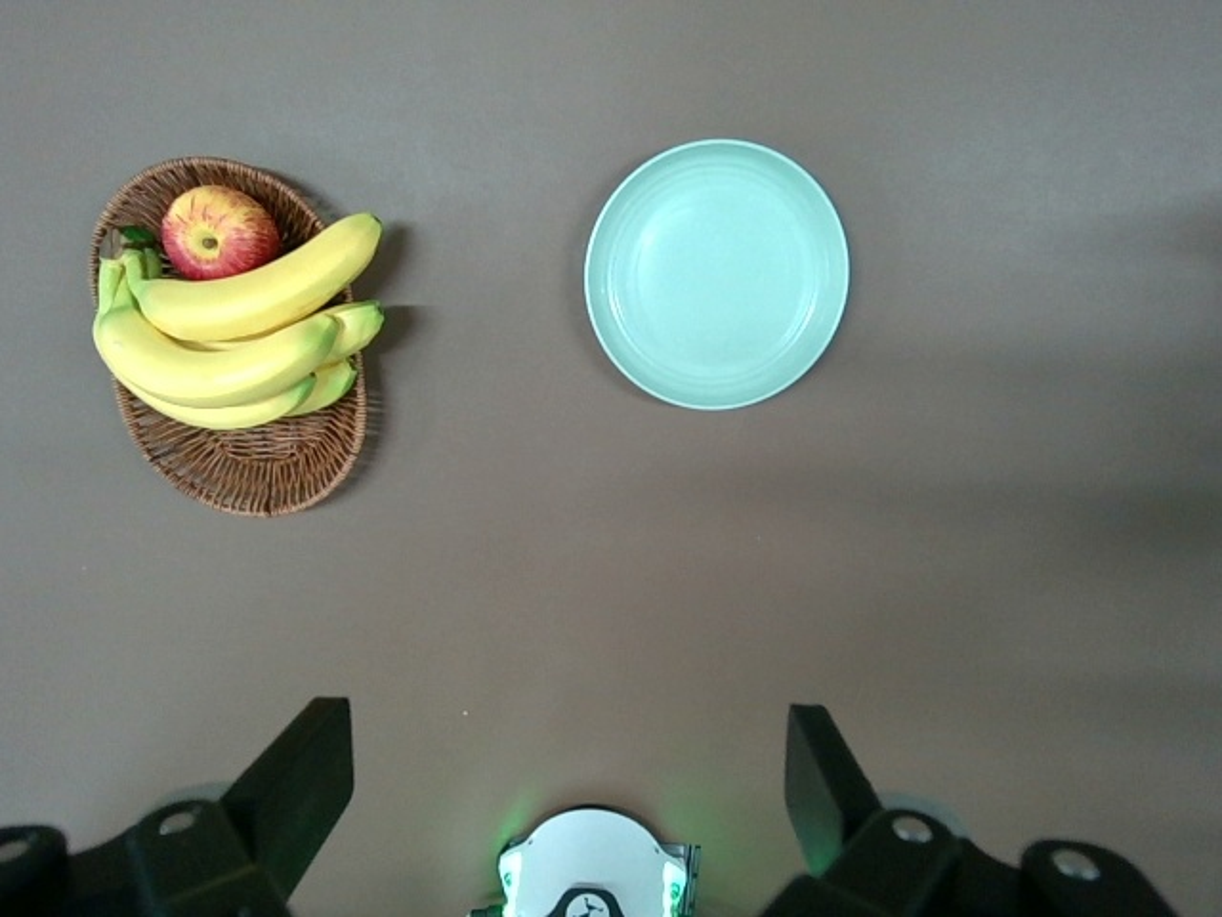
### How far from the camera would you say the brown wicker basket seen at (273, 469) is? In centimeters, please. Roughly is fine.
Approximately 63 centimeters.

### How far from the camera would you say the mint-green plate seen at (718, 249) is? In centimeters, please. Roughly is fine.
Approximately 57 centimeters.

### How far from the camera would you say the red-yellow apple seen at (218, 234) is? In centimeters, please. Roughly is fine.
Approximately 52 centimeters.

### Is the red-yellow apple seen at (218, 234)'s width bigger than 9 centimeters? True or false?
false

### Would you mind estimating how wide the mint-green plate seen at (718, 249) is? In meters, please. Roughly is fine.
0.20 meters or so.

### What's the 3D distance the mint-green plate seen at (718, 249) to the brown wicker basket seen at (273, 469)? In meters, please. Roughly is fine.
I get 0.41 meters.

